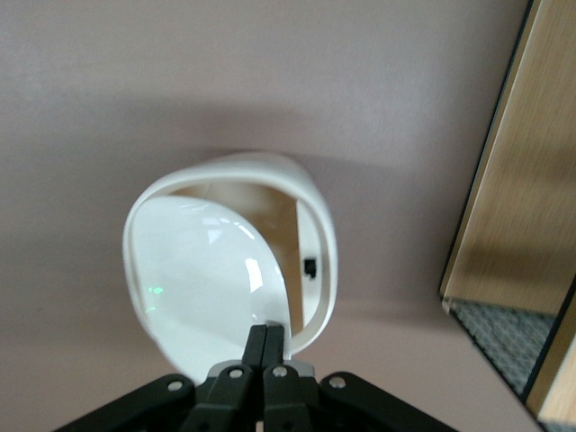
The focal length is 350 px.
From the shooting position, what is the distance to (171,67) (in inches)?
12.02

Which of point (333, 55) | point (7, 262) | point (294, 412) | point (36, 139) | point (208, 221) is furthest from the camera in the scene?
point (7, 262)

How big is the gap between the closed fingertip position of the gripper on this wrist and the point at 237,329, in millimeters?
62

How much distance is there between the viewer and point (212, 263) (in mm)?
202

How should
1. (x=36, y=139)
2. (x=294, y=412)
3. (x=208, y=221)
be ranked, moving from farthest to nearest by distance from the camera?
(x=36, y=139), (x=208, y=221), (x=294, y=412)

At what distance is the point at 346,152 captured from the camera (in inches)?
12.72

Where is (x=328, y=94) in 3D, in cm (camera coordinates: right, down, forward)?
(3.3, -10.9, 30.9)

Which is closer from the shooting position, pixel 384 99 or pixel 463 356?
pixel 384 99

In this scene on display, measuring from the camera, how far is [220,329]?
0.21m

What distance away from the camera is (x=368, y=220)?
0.34m

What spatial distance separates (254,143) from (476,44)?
0.690 ft

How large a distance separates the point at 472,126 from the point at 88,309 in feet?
1.42

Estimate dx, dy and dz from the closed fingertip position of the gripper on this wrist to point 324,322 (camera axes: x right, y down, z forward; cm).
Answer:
(3.0, 1.4, 6.6)

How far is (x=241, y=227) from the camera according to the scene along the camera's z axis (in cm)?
19.3

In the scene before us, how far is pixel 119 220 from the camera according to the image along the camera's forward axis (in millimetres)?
347

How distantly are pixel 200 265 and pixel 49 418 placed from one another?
15.39 inches

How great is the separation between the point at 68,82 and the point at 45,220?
14.0cm

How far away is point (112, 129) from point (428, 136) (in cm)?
29.4

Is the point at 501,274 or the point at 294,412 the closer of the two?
the point at 294,412

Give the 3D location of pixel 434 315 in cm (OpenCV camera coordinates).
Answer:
(15.2, 10.6, 37.0)

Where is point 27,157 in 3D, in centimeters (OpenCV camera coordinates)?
(-25.5, -5.8, 33.1)

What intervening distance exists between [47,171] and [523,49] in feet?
1.44

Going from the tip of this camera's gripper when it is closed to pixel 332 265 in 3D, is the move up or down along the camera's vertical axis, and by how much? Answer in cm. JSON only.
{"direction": "up", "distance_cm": 2.3}

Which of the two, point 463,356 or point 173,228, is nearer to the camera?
point 173,228

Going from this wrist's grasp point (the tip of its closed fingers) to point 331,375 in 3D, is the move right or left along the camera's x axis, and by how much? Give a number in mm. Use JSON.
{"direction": "right", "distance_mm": 22}

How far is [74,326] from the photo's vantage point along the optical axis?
0.38 m

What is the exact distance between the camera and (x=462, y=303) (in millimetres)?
348
